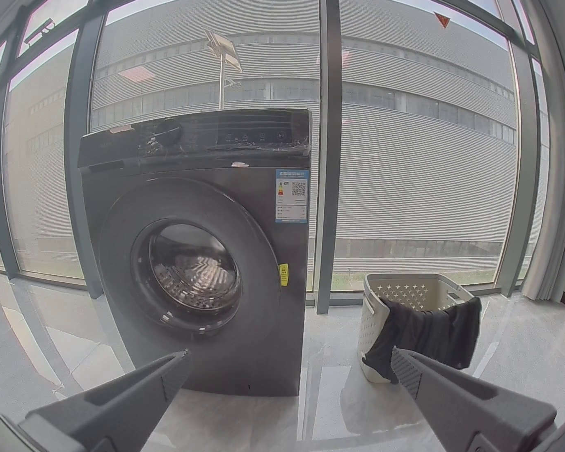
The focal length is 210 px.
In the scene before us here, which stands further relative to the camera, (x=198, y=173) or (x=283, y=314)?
(x=283, y=314)

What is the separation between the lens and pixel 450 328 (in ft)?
1.646

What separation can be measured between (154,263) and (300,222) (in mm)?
392

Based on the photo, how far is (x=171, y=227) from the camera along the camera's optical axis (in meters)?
0.477

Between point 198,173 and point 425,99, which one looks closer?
point 198,173

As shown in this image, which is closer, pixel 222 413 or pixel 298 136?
pixel 298 136

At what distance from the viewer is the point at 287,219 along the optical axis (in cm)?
44.4

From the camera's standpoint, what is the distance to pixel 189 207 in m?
0.442

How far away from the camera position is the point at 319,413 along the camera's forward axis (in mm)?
518

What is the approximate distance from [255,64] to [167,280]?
1.072 metres

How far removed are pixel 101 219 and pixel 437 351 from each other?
3.339 feet

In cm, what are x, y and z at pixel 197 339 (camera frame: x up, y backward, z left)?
(-31.1, -52.0, 24.0)

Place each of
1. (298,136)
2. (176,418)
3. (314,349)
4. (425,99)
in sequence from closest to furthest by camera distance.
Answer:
(298,136) → (176,418) → (314,349) → (425,99)

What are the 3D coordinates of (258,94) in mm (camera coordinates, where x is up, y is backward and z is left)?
(658, -984, 122)

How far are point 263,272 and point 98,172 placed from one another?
478mm

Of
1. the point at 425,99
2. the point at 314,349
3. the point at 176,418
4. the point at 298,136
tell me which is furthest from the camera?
the point at 425,99

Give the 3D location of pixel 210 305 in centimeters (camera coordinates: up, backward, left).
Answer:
(-21.2, -53.2, 19.4)

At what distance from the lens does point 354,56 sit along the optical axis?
0.918m

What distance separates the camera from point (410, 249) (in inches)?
45.28

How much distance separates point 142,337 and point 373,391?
0.789 m

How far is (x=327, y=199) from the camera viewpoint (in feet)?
3.084

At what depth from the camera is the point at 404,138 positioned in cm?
101.5
